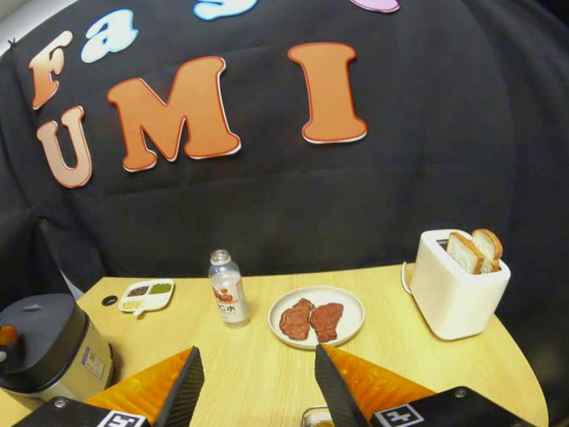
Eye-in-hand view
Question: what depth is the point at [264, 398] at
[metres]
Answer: The depth is 0.337 metres.

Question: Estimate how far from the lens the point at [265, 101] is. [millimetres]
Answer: That's 622 millimetres.

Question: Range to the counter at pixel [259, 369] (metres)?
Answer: 0.405 metres or so.

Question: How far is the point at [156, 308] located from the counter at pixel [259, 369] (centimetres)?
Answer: About 35.6 centimetres, straight-line.

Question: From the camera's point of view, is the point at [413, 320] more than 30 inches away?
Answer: no

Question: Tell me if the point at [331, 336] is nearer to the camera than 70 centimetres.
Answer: yes

